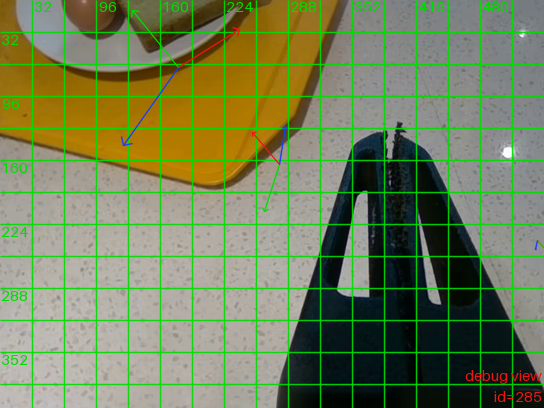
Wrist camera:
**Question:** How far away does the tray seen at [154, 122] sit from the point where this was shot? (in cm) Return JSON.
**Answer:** {"value_cm": 39.2}

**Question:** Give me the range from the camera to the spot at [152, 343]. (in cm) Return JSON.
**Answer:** {"value_cm": 32.0}

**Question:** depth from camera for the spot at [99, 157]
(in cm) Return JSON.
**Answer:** {"value_cm": 37.4}

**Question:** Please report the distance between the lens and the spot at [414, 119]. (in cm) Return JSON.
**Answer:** {"value_cm": 37.5}

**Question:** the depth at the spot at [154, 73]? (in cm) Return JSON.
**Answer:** {"value_cm": 41.4}

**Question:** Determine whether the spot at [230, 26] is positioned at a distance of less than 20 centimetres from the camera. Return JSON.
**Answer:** {"value": false}

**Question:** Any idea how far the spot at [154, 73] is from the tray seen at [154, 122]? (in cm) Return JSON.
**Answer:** {"value_cm": 5.0}

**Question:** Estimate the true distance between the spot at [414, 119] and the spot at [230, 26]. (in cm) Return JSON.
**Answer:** {"value_cm": 18.0}

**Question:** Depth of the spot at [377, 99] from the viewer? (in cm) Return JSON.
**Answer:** {"value_cm": 38.6}

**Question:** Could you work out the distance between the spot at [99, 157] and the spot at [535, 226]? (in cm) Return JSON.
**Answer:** {"value_cm": 31.8}

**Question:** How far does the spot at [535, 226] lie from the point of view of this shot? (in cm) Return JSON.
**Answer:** {"value_cm": 32.5}

